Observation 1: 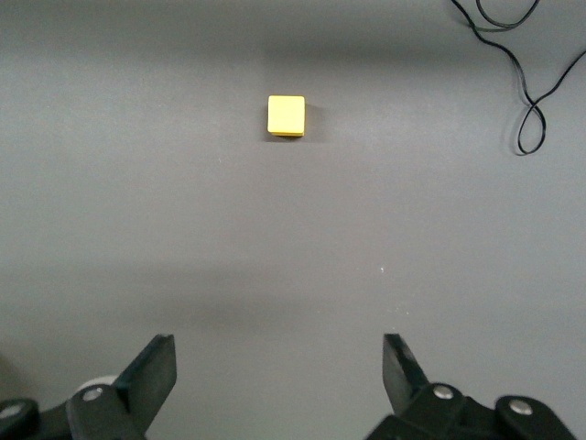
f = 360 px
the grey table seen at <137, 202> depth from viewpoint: 569 millimetres
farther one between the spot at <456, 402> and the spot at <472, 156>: the spot at <472, 156>
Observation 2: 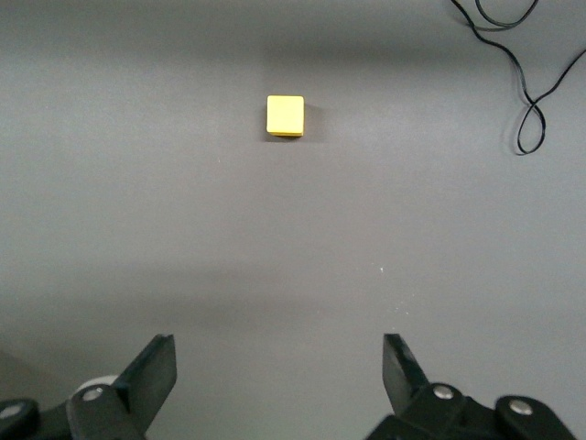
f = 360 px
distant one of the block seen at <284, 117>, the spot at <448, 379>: the spot at <448, 379>
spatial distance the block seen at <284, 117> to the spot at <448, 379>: 498 millimetres
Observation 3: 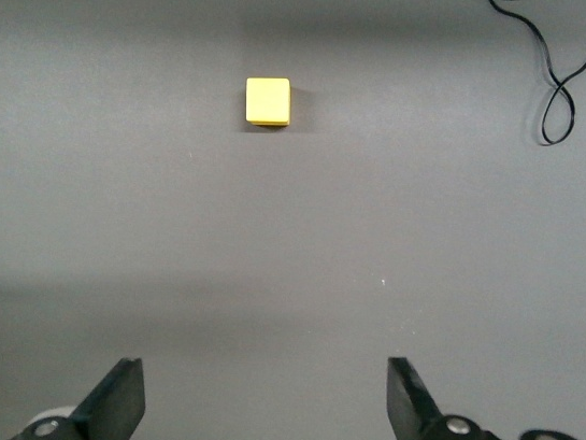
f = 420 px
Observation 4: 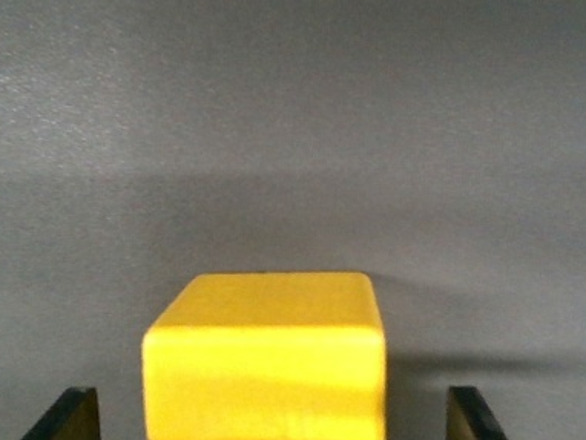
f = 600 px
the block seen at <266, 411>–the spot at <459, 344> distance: 69 millimetres
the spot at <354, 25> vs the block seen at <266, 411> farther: the spot at <354, 25>
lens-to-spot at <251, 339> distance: 118 millimetres
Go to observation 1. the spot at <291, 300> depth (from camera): 581 millimetres
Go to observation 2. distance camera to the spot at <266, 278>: 576 millimetres
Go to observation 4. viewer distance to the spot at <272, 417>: 119 millimetres
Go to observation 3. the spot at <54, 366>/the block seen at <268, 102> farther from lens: the spot at <54, 366>
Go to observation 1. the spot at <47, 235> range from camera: 585 millimetres
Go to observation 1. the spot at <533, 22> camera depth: 504 millimetres
